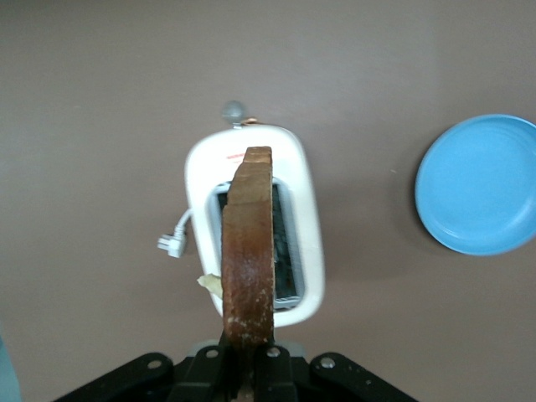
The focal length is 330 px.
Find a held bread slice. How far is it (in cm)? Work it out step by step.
Pixel: (249, 251)
Opposite edges: (221, 248), (272, 248)
Span in pixels = 272 - 221 = 51 px
Real span ≈ 2.0 cm
Depth = focal length * real span / span in pixels = 330 * 2.0 / 51 = 12.9 cm
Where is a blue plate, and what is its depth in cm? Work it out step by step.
Pixel: (481, 184)
Opposite edges: (475, 117), (475, 255)
Span in pixels = 255 - 117 = 138 px
Real span ≈ 19.7 cm
Depth = focal length * real span / span in pixels = 330 * 19.7 / 138 = 47.1 cm
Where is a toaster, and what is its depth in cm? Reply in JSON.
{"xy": [306, 227], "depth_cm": 33.7}
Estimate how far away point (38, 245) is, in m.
0.53
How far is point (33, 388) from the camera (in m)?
0.59
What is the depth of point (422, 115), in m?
0.46
